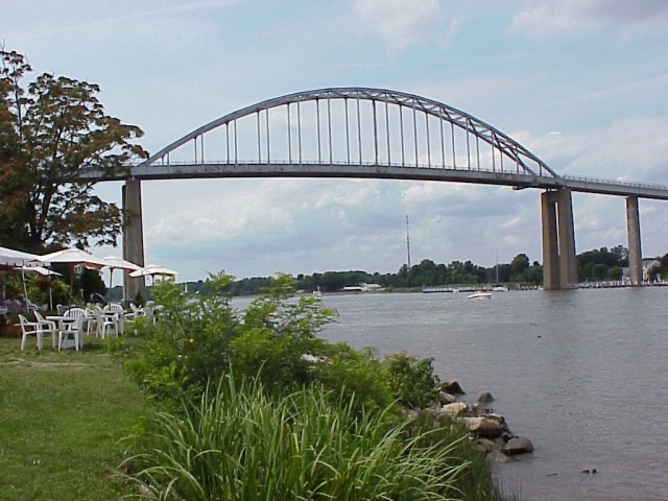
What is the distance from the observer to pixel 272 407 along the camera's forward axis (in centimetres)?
552

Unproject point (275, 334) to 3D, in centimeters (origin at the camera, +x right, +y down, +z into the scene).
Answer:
(-46, 66, 670)

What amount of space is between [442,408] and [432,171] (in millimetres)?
58354

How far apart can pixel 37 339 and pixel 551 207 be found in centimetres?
6928

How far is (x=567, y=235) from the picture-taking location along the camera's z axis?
252 feet

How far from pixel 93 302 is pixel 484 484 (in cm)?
2179

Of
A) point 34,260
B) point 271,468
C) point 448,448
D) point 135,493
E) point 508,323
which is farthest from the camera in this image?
point 508,323

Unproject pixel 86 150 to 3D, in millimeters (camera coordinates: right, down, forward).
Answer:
(-8025, -3227, 27719)

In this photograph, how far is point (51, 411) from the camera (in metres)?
7.70

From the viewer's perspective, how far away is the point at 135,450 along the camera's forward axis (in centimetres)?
590

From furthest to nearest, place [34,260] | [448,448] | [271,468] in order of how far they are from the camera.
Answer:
[34,260], [448,448], [271,468]

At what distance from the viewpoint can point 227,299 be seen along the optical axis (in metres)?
6.84

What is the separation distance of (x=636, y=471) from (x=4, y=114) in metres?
22.5

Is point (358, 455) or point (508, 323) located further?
point (508, 323)

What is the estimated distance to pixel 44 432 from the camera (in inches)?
266

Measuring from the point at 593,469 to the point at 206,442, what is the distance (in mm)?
6227

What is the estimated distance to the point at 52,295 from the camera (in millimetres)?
25953

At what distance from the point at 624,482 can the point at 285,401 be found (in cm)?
518

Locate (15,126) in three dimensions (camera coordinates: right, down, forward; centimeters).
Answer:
(-1021, -396, 2741)

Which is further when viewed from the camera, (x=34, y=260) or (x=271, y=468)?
(x=34, y=260)

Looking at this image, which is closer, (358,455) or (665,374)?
(358,455)

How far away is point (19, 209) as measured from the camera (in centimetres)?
2623

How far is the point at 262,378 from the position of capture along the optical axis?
20.9 feet
